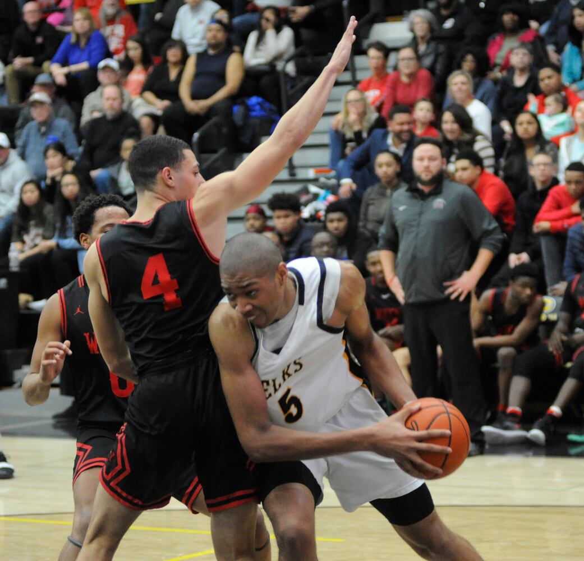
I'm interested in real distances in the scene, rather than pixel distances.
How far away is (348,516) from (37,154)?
8.36m

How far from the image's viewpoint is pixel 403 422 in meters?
3.46

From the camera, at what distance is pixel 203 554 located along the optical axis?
5422mm

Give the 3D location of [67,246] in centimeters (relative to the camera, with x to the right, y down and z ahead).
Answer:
(-238, -36, 1145)

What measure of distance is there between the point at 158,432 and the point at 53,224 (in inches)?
329

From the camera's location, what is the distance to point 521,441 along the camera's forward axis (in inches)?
326

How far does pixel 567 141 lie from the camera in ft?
30.9

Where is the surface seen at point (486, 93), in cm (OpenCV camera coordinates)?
(192, -185, 1066)

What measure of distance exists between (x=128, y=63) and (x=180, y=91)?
5.22 feet

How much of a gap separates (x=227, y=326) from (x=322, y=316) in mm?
330

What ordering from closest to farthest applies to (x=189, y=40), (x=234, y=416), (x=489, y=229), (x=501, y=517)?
(x=234, y=416) < (x=501, y=517) < (x=489, y=229) < (x=189, y=40)

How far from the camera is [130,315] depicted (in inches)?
150

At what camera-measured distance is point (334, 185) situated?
11.0 meters

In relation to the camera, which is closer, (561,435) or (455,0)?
(561,435)

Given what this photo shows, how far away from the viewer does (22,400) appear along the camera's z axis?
429 inches

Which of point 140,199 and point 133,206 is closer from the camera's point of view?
point 140,199

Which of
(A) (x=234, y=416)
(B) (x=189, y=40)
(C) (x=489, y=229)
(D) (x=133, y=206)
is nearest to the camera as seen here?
(A) (x=234, y=416)

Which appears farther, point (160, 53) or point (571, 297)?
point (160, 53)

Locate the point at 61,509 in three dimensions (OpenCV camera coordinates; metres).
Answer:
(-1.42, 1.41, 6.66)

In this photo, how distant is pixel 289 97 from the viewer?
12477 mm

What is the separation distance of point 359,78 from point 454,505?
766cm

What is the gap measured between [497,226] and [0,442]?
13.9 ft

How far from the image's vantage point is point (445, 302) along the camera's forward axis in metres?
8.06
